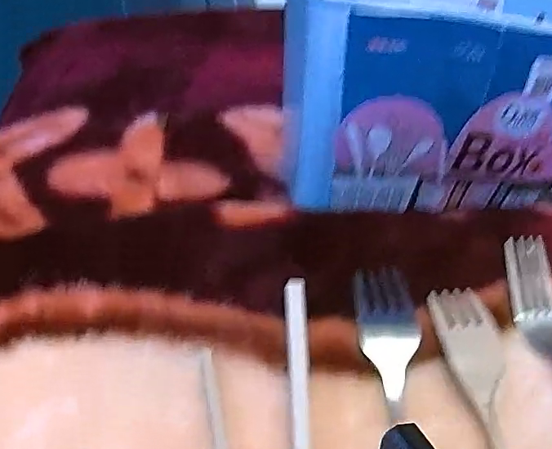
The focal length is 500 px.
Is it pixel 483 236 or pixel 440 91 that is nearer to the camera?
pixel 440 91

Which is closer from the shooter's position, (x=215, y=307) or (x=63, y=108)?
(x=215, y=307)

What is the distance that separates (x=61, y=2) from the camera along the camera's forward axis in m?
0.690

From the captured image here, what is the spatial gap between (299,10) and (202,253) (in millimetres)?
115

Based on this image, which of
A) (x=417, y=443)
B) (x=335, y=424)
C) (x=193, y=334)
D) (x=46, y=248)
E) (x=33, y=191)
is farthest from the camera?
(x=33, y=191)

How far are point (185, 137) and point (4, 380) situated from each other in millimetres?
180

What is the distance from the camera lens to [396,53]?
0.626 feet

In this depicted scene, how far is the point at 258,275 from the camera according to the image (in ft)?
0.702

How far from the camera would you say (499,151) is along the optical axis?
231mm

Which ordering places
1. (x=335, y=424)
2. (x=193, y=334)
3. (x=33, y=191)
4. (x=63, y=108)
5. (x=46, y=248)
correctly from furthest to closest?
1. (x=63, y=108)
2. (x=33, y=191)
3. (x=46, y=248)
4. (x=193, y=334)
5. (x=335, y=424)

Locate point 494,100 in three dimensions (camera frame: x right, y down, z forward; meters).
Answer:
(0.099, -0.057, 0.207)

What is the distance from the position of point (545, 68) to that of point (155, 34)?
0.345 meters

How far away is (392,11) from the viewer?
17.8cm

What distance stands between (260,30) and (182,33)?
70 mm

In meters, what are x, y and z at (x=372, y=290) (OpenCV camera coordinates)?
(0.041, 0.027, 0.209)

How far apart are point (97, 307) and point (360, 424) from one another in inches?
4.53

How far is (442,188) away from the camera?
0.247 m

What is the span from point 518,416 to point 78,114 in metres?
0.310

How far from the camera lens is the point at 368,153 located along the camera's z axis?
22.9 cm

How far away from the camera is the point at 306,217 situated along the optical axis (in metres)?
0.243

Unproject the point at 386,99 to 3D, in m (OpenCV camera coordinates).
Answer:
(0.048, -0.053, 0.206)

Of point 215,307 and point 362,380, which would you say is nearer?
point 362,380

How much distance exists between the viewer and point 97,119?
31.4 cm
